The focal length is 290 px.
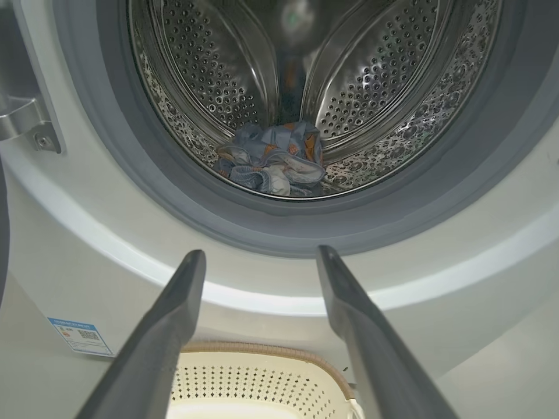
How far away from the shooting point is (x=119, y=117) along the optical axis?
8.40 inches

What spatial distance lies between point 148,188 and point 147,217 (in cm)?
3.1

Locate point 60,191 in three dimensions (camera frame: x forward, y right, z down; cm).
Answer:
(23.4, -19.1, -1.6)

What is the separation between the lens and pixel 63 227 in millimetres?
242

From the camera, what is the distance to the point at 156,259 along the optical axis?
287 mm

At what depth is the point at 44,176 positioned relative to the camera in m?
0.225

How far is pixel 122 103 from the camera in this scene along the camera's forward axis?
216 millimetres

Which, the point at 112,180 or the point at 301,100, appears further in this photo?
the point at 301,100

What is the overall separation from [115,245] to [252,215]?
0.455 feet

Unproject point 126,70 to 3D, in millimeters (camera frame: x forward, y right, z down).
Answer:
(217, -119, -109)

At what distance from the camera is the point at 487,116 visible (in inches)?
9.29

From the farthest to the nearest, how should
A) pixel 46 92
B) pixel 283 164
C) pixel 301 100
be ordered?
1. pixel 301 100
2. pixel 283 164
3. pixel 46 92

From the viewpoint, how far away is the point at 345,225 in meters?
0.295

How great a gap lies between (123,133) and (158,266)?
138 millimetres

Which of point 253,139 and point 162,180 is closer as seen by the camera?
point 162,180

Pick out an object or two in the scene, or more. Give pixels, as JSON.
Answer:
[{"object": "drum", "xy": [371, 85]}, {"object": "blue sticker", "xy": [80, 337]}]

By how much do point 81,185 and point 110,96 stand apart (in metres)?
0.083

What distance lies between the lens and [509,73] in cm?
21.9
